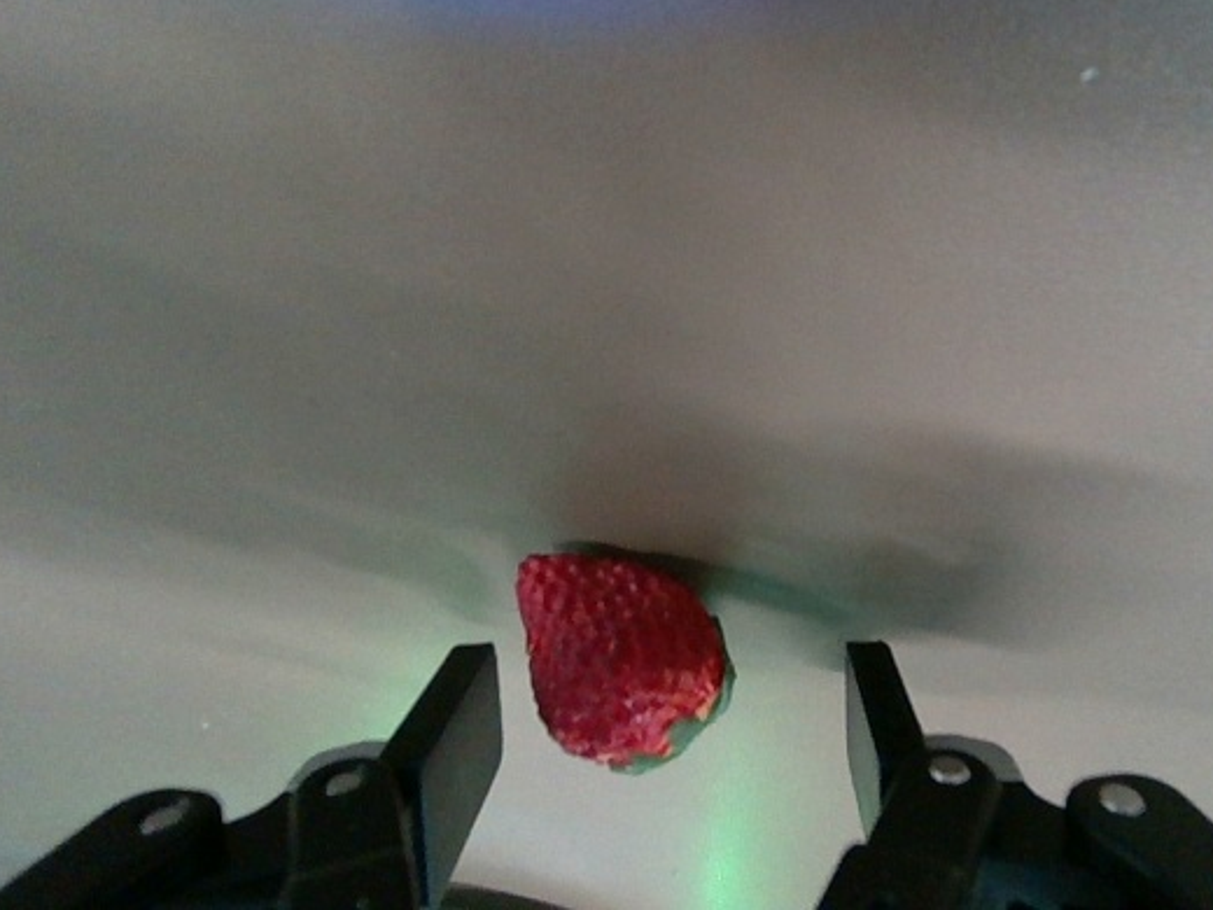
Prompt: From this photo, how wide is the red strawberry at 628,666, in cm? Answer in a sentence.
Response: The red strawberry at 628,666 is roughly 3.0 cm across.

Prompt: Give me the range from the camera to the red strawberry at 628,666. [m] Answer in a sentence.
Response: The camera sees the red strawberry at 628,666 at a depth of 0.135 m.

